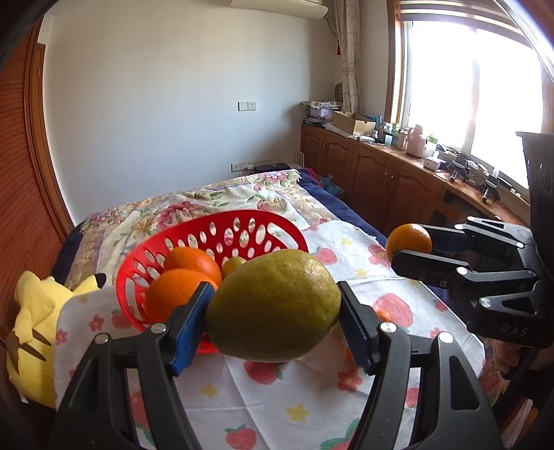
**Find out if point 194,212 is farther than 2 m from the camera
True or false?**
false

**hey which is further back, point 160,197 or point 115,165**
point 115,165

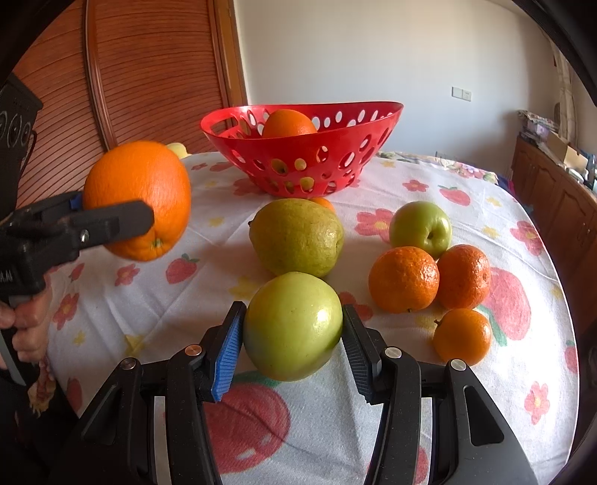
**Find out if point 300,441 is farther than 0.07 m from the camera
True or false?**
true

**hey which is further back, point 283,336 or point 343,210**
point 343,210

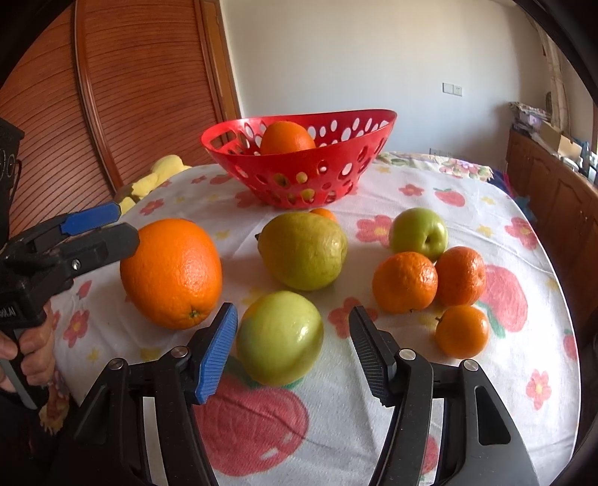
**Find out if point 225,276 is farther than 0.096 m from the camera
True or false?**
true

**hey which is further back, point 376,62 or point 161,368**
point 376,62

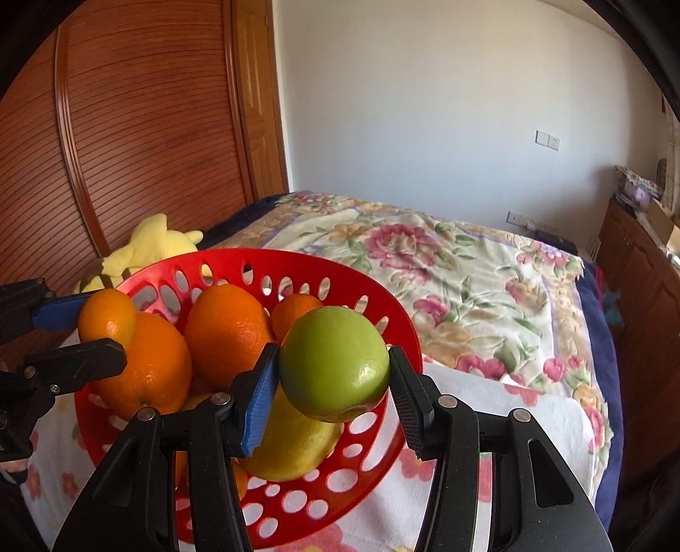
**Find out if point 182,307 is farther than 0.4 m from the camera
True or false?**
false

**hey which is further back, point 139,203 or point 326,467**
point 139,203

